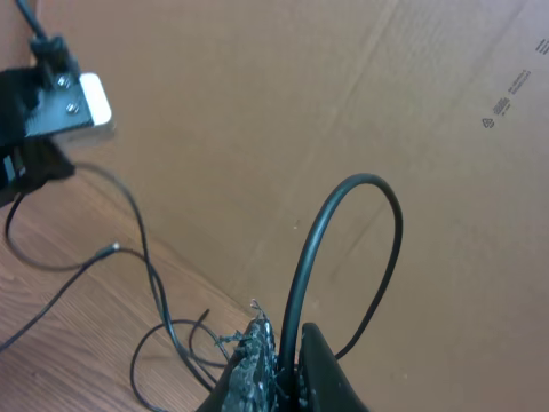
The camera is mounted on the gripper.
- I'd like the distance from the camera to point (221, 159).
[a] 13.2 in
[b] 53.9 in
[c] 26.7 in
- c
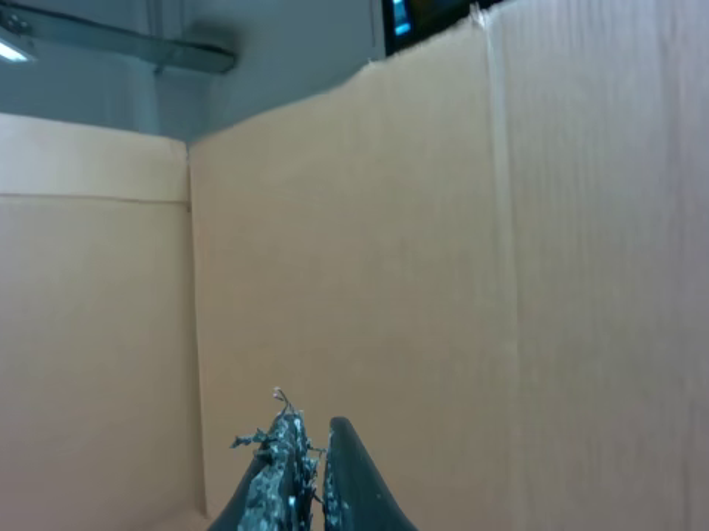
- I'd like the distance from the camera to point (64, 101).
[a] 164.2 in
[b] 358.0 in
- a
